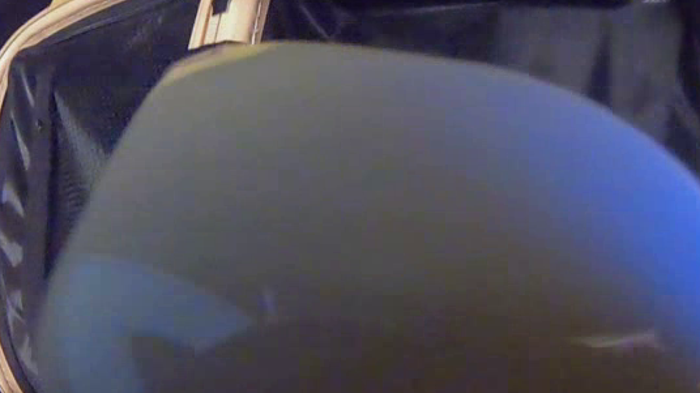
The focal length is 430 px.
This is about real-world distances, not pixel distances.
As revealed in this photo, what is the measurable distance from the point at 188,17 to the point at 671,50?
0.800 ft

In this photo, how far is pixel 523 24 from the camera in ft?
0.560

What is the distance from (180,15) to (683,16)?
25.9cm

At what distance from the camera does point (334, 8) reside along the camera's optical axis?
0.614 feet

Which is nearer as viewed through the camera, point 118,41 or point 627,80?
point 627,80

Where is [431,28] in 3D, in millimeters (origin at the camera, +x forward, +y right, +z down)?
(185, 37, -93)

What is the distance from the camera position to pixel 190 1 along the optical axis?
0.181 meters

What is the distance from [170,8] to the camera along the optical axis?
0.186m

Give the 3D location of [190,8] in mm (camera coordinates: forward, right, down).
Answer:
(181, -86, -101)

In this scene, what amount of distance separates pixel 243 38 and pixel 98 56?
0.400 feet

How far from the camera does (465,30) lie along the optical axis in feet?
0.587

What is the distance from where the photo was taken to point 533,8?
16.8 centimetres

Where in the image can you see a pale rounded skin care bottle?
(406,334)

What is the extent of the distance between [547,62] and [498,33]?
0.029m

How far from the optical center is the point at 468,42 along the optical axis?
0.179 m

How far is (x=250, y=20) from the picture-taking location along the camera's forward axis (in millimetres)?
157
